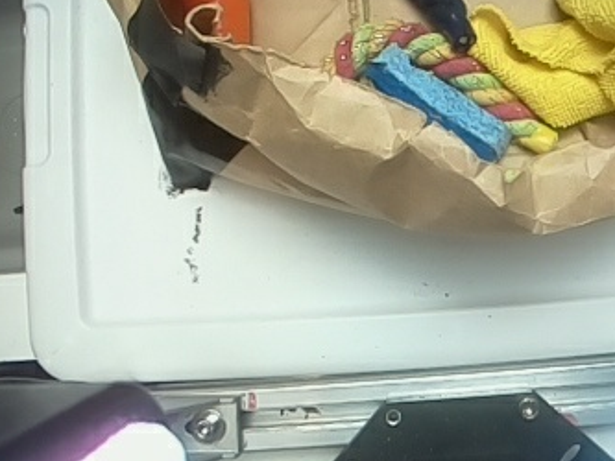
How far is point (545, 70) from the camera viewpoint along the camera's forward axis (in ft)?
0.917

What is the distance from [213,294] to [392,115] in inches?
6.81

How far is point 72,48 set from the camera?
349 mm

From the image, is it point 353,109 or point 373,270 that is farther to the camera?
point 373,270

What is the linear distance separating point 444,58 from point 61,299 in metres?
0.238

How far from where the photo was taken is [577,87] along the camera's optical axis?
27.3 cm

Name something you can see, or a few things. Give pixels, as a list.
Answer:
- orange carrot toy (217,0)

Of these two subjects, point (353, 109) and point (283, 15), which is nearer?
point (353, 109)

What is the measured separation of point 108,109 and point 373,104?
0.666 ft

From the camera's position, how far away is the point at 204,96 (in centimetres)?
20.8

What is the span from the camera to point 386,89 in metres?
0.288

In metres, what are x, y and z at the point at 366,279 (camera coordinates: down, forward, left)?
(0.025, 0.315, -0.030)

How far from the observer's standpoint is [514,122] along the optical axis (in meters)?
0.284

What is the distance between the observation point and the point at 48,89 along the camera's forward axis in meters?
0.350

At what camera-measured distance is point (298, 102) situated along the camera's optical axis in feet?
0.633

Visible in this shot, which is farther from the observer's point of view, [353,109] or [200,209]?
[200,209]

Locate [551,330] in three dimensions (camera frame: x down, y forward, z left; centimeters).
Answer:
(5.2, 29.8, -12.3)

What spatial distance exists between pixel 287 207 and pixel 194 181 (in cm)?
5.1
